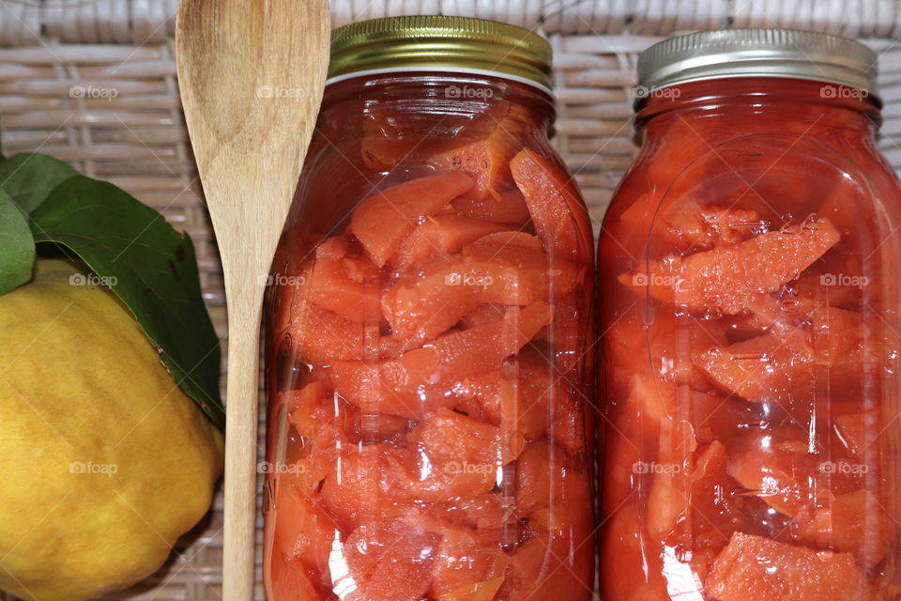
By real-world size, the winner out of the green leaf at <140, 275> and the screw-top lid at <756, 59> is the green leaf.
